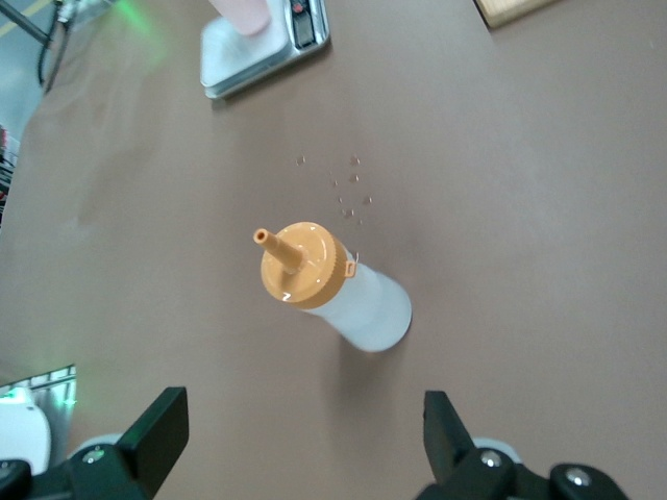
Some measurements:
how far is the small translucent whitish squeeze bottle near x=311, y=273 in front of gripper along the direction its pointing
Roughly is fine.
approx. 0.08 meters
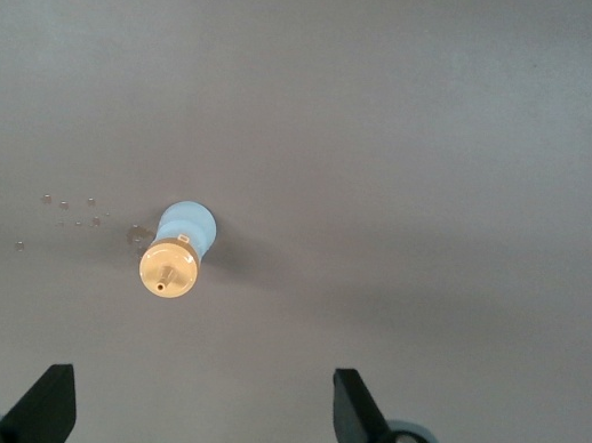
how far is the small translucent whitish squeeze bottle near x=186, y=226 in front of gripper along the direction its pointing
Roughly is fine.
approx. 0.30 meters
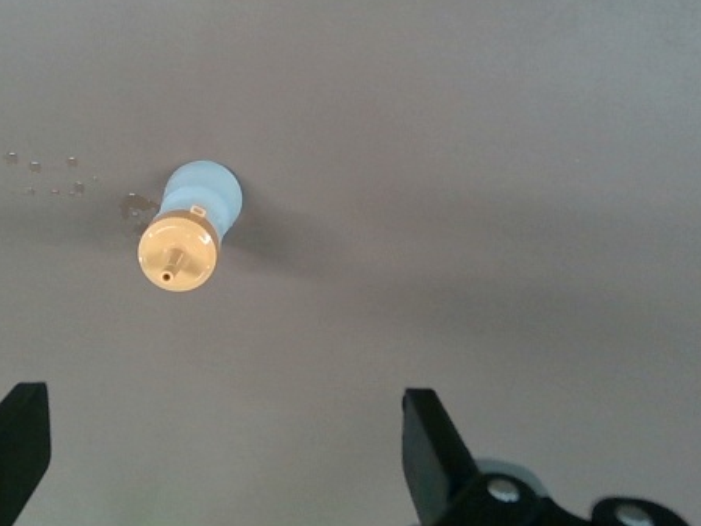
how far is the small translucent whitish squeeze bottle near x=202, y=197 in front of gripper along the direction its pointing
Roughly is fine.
approx. 0.30 meters
